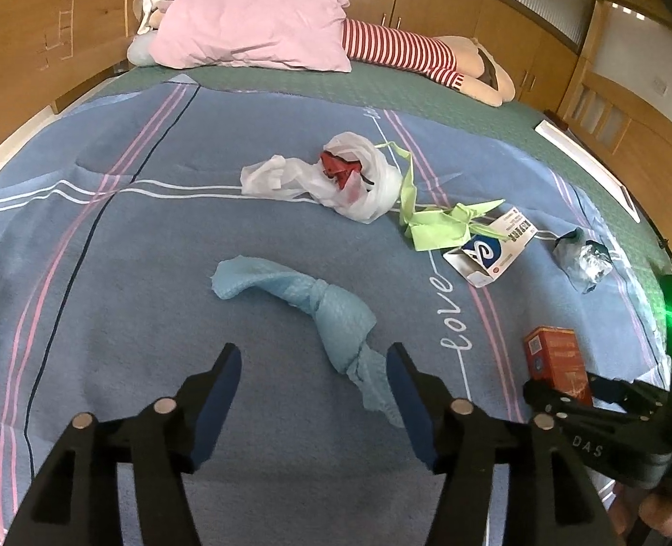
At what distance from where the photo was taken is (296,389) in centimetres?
15.5

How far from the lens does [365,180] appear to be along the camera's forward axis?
222 mm

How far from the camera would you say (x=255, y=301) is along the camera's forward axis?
185 mm

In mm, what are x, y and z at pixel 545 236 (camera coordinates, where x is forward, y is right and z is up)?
(316, 275, 47)

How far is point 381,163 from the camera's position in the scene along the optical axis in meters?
0.227

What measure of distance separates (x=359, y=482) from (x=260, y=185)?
7.82 inches

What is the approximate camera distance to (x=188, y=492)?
4.10 inches

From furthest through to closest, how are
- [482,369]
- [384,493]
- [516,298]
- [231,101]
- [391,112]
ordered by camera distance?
[391,112] → [231,101] → [516,298] → [482,369] → [384,493]

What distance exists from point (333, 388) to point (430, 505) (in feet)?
0.307

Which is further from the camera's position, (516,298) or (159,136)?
(159,136)

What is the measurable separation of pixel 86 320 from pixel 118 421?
13.2 cm

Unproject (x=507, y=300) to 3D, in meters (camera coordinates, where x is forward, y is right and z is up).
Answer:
(0.231, 0.152, -0.024)

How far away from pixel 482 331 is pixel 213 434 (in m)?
0.199

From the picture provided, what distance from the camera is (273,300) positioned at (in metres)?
0.188

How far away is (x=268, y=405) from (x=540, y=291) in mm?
268

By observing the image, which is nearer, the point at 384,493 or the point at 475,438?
the point at 475,438

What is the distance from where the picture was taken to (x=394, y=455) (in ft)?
0.459

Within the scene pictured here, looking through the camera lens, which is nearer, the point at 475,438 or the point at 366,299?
the point at 475,438

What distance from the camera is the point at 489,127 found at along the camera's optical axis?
22.59 inches

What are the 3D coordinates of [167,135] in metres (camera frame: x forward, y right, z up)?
(0.299, -0.207, 0.174)

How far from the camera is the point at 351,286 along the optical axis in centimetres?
20.8

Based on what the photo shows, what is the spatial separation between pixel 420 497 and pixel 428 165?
13.75 inches

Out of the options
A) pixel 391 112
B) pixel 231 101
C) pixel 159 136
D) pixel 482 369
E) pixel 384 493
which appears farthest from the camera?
pixel 391 112
